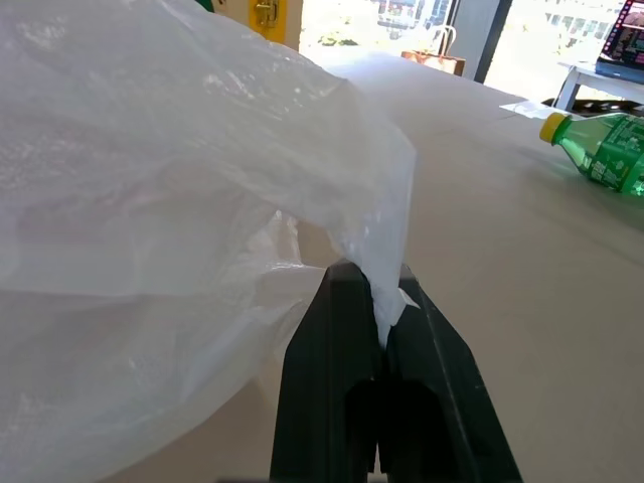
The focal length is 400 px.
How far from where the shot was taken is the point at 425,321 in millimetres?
67

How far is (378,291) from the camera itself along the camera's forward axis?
0.238 feet

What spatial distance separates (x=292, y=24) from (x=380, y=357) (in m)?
0.446

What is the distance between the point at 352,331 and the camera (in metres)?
0.065

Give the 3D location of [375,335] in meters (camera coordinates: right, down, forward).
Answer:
(0.009, 0.016, 0.067)

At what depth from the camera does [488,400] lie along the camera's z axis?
6.0 centimetres

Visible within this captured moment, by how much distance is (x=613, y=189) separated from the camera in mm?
352

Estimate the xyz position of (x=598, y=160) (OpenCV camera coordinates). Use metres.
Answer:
(0.248, -0.074, 0.353)

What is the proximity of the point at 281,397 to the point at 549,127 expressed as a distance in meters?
0.424

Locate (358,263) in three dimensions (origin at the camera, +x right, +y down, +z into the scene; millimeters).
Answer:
(7, 4, 78)

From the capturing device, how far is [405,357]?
0.062 metres

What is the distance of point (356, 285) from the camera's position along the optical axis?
7.3 centimetres

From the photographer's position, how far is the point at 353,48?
79.7cm

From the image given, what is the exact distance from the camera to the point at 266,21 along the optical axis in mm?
401
